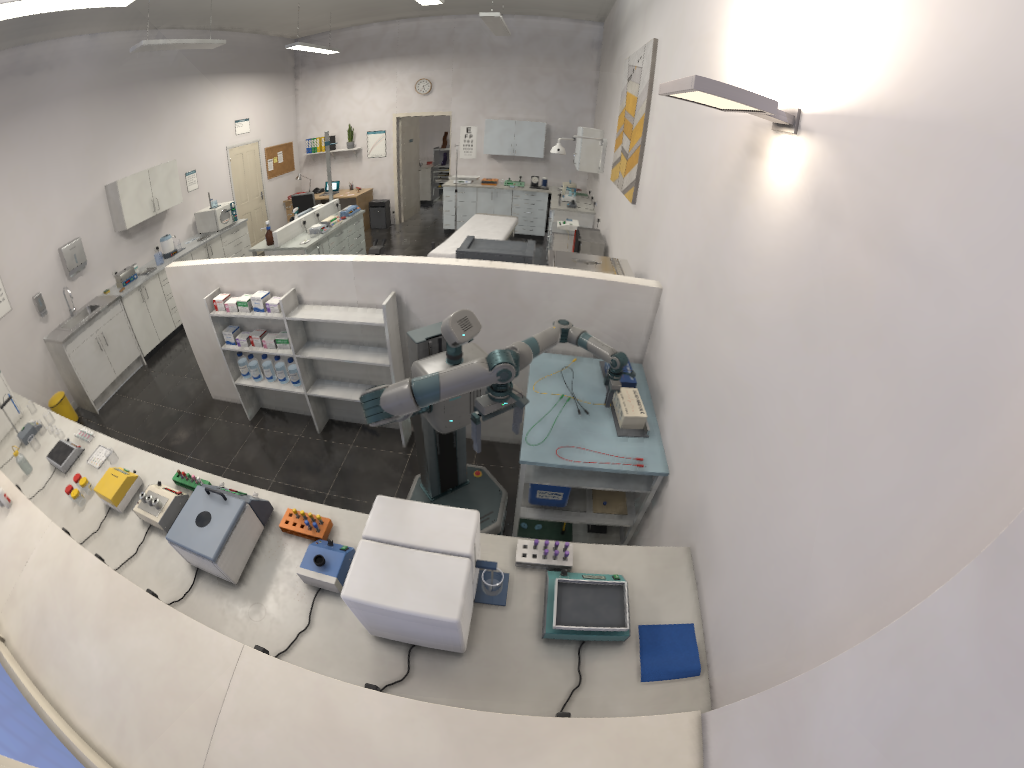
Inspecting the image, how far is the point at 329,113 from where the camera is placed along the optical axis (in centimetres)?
580.5

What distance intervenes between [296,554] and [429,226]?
6.888 metres

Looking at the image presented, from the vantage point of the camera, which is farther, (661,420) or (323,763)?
(661,420)

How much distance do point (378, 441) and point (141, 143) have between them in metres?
4.891

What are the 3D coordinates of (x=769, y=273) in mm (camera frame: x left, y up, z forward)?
(-758, 325, 991)

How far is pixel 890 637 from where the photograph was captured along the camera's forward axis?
0.289m

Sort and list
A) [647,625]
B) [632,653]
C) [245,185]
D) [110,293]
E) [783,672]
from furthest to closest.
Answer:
[245,185] > [110,293] > [647,625] > [632,653] > [783,672]

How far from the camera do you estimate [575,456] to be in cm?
174.0

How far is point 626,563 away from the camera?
1.276 meters

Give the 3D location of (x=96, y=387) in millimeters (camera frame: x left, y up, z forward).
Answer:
(4268, -36, 2567)

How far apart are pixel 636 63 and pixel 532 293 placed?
2375 mm

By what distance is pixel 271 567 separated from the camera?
1.136m

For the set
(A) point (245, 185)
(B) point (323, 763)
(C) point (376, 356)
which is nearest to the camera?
(B) point (323, 763)

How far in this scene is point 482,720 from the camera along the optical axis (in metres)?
0.700

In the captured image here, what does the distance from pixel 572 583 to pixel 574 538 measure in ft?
3.859

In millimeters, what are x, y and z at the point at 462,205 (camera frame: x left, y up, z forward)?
(834, 3009, 6320)

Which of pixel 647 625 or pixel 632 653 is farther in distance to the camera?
pixel 647 625

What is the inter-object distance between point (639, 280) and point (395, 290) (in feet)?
4.525

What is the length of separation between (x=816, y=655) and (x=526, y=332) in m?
2.050

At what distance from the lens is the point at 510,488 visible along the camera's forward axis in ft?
8.387

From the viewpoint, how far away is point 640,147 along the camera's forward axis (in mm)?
2484

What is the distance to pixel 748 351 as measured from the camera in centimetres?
111.1

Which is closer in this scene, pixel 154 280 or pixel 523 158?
pixel 154 280
